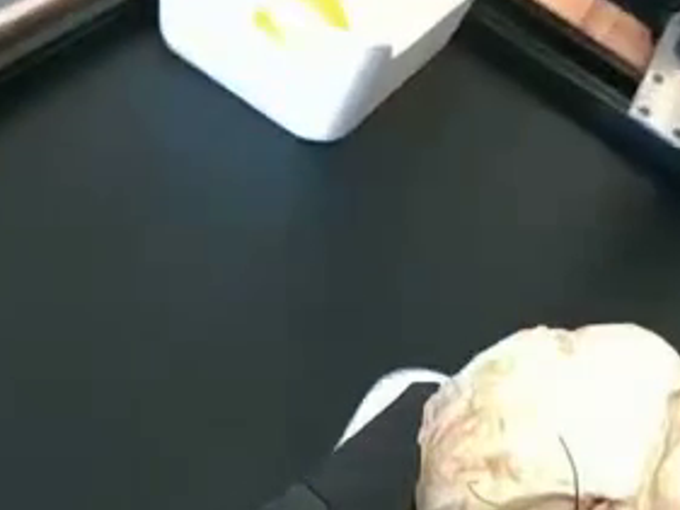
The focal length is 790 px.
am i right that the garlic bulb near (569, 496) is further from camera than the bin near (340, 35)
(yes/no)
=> No
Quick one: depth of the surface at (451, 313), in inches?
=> Its depth is about 16.2in.
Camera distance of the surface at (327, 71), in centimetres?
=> Looks like 42.5cm.
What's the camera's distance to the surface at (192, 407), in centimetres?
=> About 34.3cm.
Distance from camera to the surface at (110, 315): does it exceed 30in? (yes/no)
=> No
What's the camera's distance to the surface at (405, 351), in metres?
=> Looks like 0.388m.
